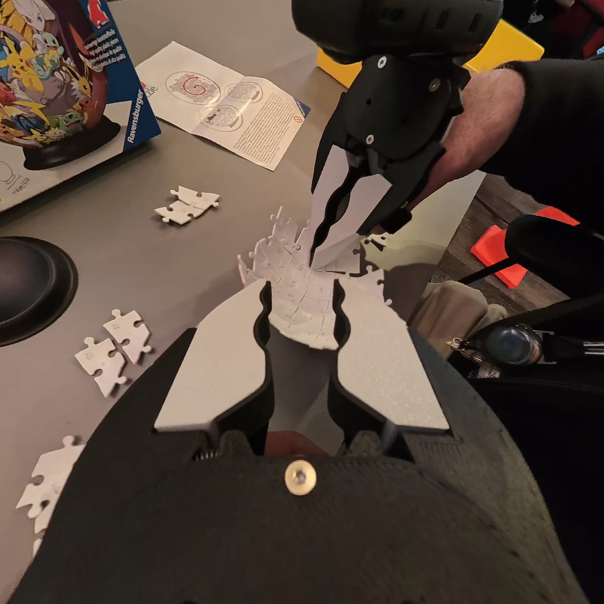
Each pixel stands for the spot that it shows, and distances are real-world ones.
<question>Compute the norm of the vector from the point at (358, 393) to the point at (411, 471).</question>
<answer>0.9 inches.</answer>
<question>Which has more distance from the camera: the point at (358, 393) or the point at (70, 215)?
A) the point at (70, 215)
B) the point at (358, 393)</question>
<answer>A</answer>
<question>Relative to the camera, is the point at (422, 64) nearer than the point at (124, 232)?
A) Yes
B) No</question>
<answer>A</answer>
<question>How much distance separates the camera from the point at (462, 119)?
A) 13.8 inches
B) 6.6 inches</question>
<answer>B</answer>
